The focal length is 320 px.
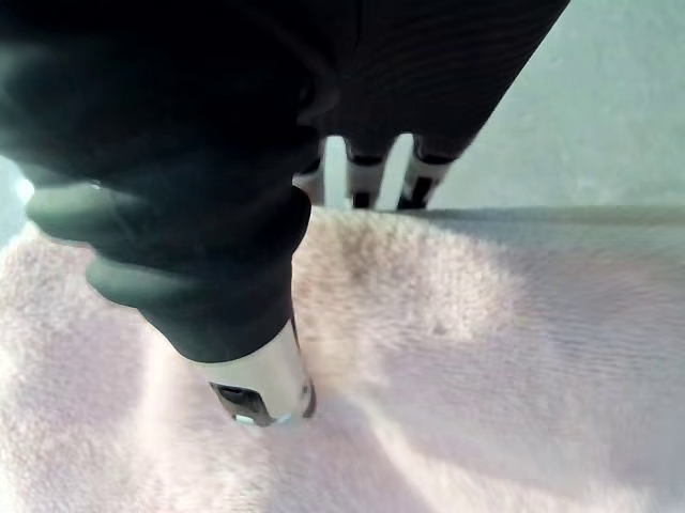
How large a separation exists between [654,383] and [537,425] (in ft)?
0.138

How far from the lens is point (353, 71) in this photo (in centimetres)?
7.1

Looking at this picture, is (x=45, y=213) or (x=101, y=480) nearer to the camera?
(x=45, y=213)

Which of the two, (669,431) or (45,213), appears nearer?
(45,213)

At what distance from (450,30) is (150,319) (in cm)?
8.2

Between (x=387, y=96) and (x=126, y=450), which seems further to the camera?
(x=126, y=450)

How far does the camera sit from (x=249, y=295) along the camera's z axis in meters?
0.063

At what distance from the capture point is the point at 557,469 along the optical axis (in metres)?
0.121

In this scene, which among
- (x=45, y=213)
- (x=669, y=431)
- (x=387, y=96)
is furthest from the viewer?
(x=669, y=431)

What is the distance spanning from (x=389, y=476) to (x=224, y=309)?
104 millimetres

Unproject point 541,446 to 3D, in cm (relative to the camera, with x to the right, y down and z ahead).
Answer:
(7.9, 6.7, 12.4)

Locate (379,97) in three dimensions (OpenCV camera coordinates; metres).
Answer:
(0.012, -0.044, 0.082)

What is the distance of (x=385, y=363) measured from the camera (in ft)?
0.403

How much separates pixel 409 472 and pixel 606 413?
0.255ft

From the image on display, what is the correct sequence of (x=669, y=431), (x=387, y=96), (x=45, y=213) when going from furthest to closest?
(x=669, y=431)
(x=387, y=96)
(x=45, y=213)

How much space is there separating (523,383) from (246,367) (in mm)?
111

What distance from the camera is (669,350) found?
114 mm

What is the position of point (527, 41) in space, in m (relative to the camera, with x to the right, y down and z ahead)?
(0.041, -0.049, 0.068)

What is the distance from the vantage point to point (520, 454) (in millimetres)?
124

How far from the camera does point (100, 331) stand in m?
0.112

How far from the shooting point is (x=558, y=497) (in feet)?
0.397

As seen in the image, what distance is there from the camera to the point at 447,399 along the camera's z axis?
0.417ft
